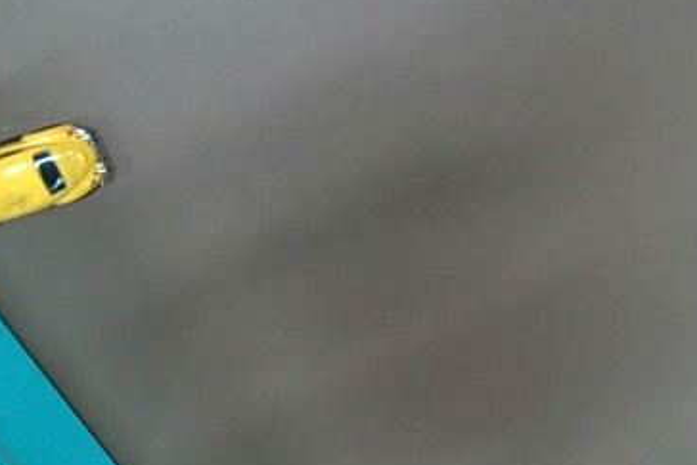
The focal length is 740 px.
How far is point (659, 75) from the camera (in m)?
0.477
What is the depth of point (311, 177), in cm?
47.9
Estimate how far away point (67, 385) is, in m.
0.513
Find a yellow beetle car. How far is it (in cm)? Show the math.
Position in the image: (44, 169)
Endpoints: (0, 142), (24, 215)
Span in the image = √((24 - 0)² + (215 - 142)²) = 77 px
Real span ≈ 4.5 cm
Distance from the camera = focal length · real span / span in the image = 740 · 4.5 / 77 = 43.2 cm
